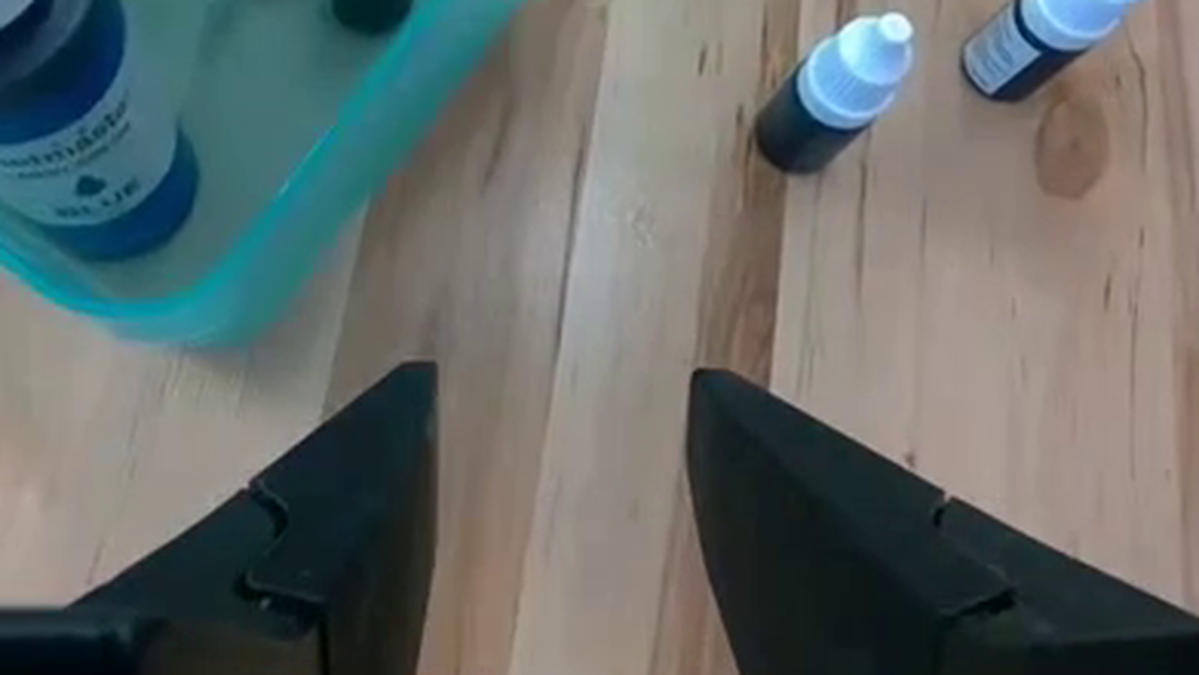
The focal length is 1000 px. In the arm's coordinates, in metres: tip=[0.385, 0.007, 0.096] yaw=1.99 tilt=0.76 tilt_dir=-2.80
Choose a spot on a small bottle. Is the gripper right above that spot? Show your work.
Small bottle: pixel (1053, 23)
Going straight down, the gripper lands at: (510, 529)
Offset right in the picture ≈ 0.109 m
Offset up in the picture ≈ 0.097 m
Picture right, in the arm's axes = (cos(yaw), sin(yaw)) = (cos(1.99), sin(1.99)) = (-0.407, 0.913)
Picture up, in the arm's axes = (-sin(yaw), cos(yaw)) = (-0.913, -0.407)
Move = offset right * picture right + offset up * picture up = 0.109 * (-0.407, 0.913) + 0.097 * (-0.913, -0.407) = (-0.133, 0.060) m
Target = tip + move = (0.385, 0.007) + (-0.133, 0.060) = (0.252, 0.067) m
Length of the move = sqrt((-0.133)^2 + 0.060^2) = 0.146 m
Lined up (within 0.02 m)? 0.146 >= 0.02, so no
